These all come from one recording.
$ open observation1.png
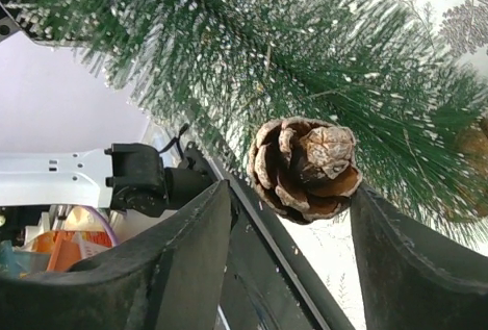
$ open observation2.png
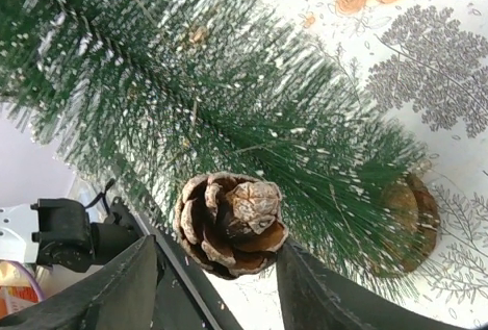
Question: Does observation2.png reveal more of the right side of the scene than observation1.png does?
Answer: yes

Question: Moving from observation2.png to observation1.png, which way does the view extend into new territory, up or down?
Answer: down

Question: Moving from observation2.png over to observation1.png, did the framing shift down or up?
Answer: down

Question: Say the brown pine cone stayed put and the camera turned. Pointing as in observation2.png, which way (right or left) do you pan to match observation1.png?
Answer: left

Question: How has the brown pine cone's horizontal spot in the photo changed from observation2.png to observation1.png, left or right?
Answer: right

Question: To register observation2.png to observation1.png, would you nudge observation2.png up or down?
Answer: up

